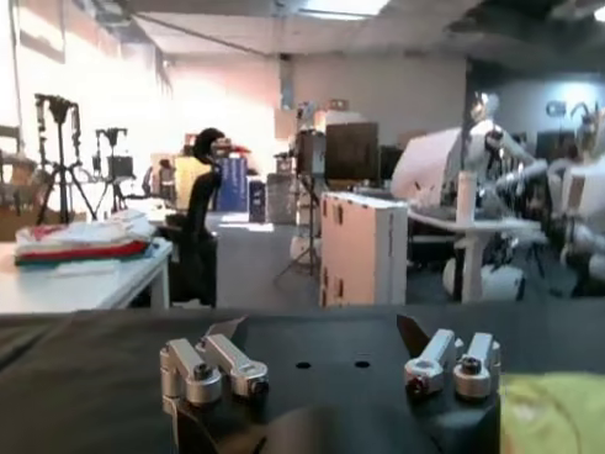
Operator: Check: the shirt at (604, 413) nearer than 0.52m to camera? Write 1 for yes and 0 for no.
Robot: 1
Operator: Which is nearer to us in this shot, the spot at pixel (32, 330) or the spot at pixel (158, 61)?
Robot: spot at pixel (32, 330)
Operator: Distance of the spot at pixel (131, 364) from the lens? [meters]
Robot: 0.48
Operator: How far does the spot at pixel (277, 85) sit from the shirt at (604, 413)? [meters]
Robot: 7.82
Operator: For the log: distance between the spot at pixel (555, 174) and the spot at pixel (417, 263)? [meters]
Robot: 1.87
